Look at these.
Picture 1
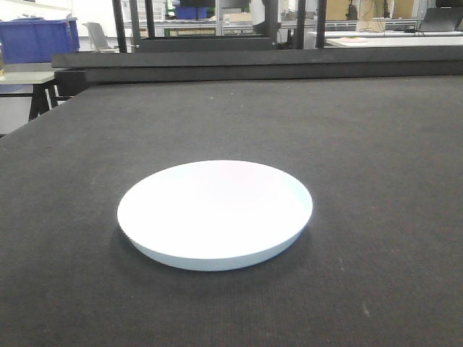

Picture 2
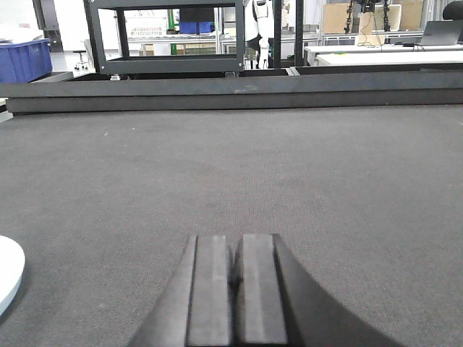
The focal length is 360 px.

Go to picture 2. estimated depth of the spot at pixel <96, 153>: 69 cm.
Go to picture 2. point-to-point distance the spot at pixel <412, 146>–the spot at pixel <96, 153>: 59 cm.
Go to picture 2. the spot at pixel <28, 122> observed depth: 97 cm.
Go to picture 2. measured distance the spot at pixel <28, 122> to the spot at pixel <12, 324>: 79 cm.
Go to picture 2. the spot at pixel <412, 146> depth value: 65 cm.
